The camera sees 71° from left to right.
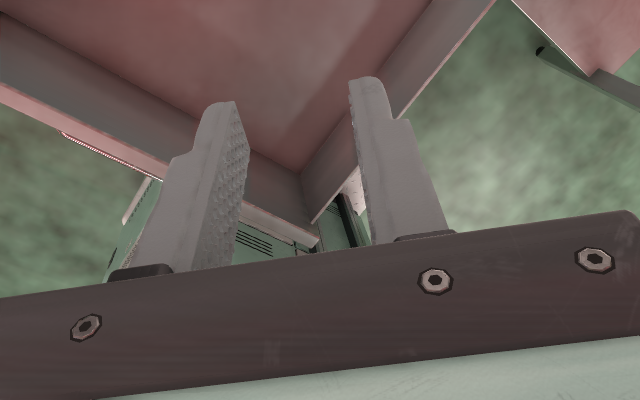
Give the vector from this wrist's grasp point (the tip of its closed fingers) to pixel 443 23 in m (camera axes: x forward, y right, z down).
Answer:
(0.304, 0.134, -0.152)

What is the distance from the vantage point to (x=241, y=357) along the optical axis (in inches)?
2.23

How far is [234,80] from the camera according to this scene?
51.5 cm

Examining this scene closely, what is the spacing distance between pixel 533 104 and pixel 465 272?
1519mm

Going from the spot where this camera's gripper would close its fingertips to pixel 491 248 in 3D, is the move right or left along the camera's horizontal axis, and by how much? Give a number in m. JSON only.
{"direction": "right", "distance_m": 0.032}

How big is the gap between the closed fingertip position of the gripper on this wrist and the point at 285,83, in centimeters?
39.2

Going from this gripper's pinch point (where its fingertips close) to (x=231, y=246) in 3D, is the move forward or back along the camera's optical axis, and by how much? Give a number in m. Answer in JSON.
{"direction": "back", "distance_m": 0.034}

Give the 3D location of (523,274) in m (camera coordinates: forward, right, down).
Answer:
(0.059, 0.027, 0.010)

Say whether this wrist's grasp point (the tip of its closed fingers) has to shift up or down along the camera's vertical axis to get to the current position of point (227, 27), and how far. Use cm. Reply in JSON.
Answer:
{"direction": "up", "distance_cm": 15.9}

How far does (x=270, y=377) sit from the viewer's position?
55 millimetres

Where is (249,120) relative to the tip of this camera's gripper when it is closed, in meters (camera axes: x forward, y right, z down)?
(0.394, -0.078, -0.069)

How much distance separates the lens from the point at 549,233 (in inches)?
2.49

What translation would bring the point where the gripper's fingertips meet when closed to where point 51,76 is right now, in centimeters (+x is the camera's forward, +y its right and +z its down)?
(26.2, -24.1, -8.6)

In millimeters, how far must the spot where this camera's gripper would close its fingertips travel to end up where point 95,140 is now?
315

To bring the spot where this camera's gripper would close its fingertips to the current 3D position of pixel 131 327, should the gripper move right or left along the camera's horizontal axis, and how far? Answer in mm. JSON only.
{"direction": "left", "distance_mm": 19}

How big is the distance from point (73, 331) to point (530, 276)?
0.06 m

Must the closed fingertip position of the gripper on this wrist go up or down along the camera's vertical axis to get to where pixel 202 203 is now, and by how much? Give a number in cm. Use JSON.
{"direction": "down", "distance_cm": 2.9}

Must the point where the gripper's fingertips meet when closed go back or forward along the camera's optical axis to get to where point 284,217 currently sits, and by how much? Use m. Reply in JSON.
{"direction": "forward", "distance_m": 0.332}

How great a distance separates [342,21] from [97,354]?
0.49 metres

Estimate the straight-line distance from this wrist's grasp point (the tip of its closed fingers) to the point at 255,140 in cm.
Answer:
41.9
